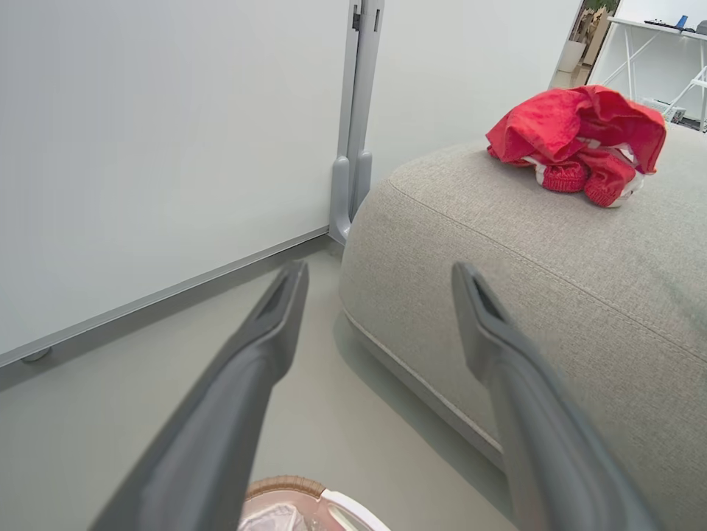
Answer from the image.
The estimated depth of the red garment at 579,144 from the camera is 15 in.
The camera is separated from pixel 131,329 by 25 in.
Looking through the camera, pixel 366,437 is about 21 in away.
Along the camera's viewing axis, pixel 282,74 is 22 in out.
